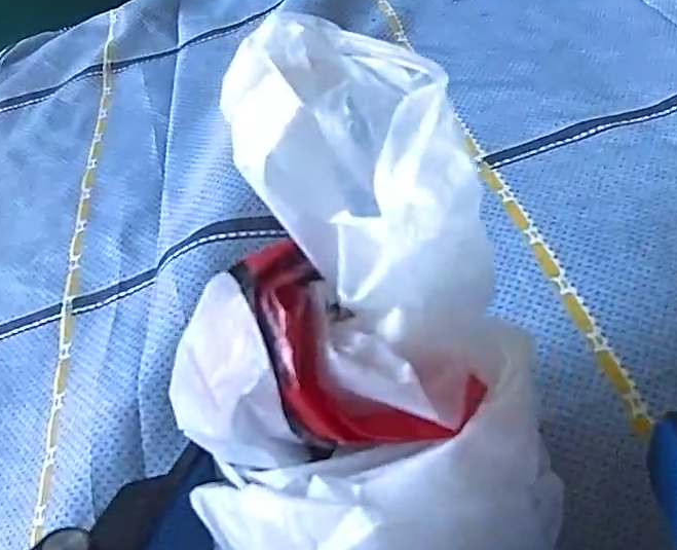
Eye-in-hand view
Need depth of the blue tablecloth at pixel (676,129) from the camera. About 19.9 cm
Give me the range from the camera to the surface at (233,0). About 33.6 cm
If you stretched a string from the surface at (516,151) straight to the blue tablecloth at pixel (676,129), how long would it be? About 6.1 cm
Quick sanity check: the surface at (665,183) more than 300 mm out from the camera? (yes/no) No
